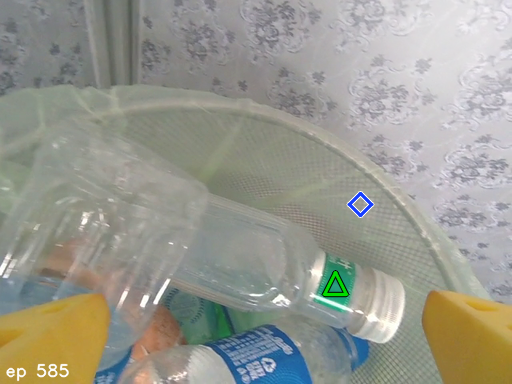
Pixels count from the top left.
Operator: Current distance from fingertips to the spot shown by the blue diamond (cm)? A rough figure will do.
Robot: roughly 11 cm
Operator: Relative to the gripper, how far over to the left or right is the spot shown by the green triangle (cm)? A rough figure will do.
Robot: My estimate is 4 cm right.
